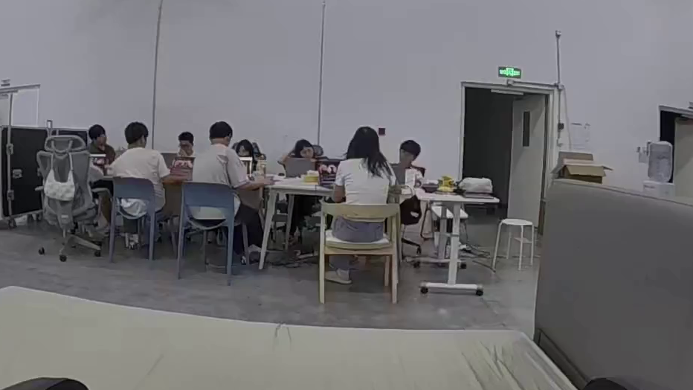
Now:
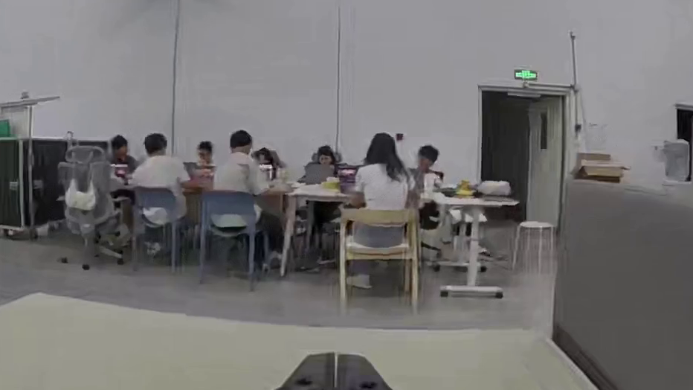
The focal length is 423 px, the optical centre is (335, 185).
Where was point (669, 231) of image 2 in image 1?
[658, 236]
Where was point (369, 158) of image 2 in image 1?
[351, 152]
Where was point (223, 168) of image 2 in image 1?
[202, 160]
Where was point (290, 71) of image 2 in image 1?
[273, 62]
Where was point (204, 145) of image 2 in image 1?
[185, 136]
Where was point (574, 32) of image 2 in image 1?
[560, 31]
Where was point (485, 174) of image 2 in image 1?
[467, 171]
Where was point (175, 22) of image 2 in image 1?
[158, 11]
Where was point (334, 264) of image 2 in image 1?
[314, 259]
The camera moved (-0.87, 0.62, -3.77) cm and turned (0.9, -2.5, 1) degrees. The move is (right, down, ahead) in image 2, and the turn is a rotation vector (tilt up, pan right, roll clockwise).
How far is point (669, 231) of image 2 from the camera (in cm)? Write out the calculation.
Same point in image 1: (658, 236)
Lens distortion: too large to triangulate
Estimated depth ~ 67.2 cm
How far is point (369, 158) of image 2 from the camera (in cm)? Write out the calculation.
Same point in image 1: (351, 152)
Lens distortion: small
Corrected for the turn = (351, 152) rotated by (-0.9, 2.5, -1) degrees = (369, 158)
Disparity in x = 369 - 369 = 0 px, too small to triangulate
Estimated depth ~ 314.6 cm
